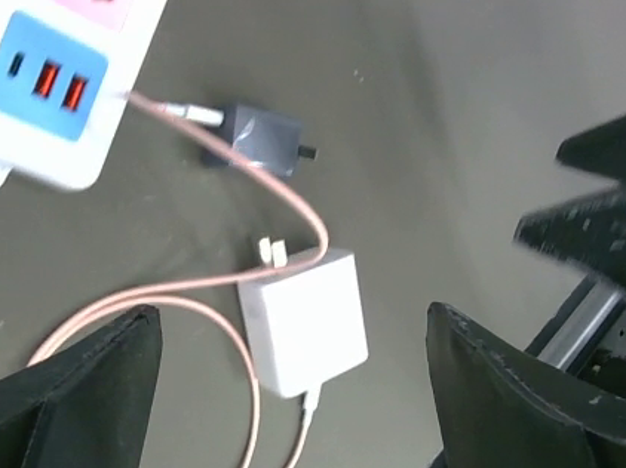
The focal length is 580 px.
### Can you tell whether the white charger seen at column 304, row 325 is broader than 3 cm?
yep

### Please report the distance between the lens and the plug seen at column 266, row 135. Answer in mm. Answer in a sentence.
From where the picture was taken, the plug seen at column 266, row 135 is about 247 mm away.

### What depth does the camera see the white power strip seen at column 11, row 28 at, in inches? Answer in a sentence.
The camera is separated from the white power strip seen at column 11, row 28 by 7.3 in.

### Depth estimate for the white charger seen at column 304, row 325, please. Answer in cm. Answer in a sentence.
From the viewpoint of this photo, the white charger seen at column 304, row 325 is 26.7 cm away.

